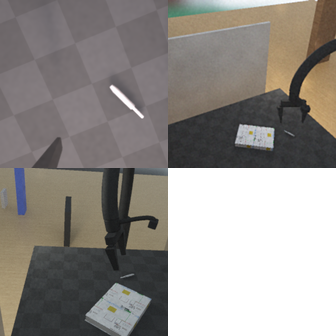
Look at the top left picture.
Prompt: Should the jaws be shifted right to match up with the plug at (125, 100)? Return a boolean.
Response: true

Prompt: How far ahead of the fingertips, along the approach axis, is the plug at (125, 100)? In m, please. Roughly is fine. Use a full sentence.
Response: The gripper's remaining advance to be level with the plug at (125, 100) is 0.04 m.

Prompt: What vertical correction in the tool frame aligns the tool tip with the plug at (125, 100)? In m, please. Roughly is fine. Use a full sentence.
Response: According to the wrist camera, the plug at (125, 100) sits relative to the claw's center line at 0.02 m up.

